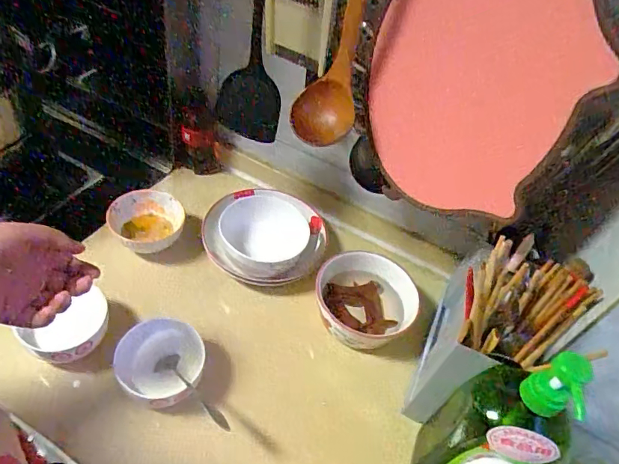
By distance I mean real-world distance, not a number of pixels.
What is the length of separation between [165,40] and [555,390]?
61.6cm

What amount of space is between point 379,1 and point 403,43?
0.11 m

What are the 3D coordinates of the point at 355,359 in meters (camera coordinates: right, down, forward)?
(0.064, 0.181, 0.649)

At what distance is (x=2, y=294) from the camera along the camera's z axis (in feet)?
1.29

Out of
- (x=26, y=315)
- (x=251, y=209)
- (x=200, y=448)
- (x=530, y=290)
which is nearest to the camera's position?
(x=26, y=315)

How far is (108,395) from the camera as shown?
553mm

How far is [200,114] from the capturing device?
76.0 cm

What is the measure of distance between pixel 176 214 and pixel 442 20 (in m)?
0.47

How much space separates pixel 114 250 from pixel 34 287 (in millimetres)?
258

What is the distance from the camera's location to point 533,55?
1.661 ft

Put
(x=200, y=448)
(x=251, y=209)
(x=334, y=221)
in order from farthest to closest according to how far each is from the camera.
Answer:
(x=334, y=221), (x=251, y=209), (x=200, y=448)

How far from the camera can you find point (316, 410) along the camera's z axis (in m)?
0.59

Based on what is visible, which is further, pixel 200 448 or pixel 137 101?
pixel 137 101

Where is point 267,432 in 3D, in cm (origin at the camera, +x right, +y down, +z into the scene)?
(-5.2, 24.7, 56.1)

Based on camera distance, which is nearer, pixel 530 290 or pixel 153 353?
pixel 530 290

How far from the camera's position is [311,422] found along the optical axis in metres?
0.57

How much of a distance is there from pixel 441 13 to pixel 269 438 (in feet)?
1.69

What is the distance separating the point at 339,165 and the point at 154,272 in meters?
0.33

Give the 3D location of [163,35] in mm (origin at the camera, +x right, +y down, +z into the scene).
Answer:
(-200, -269, 617)

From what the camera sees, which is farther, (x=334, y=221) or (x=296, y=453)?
(x=334, y=221)

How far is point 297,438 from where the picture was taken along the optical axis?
21.96 inches

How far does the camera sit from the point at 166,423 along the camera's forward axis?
552 millimetres

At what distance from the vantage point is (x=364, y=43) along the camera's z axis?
21.72 inches
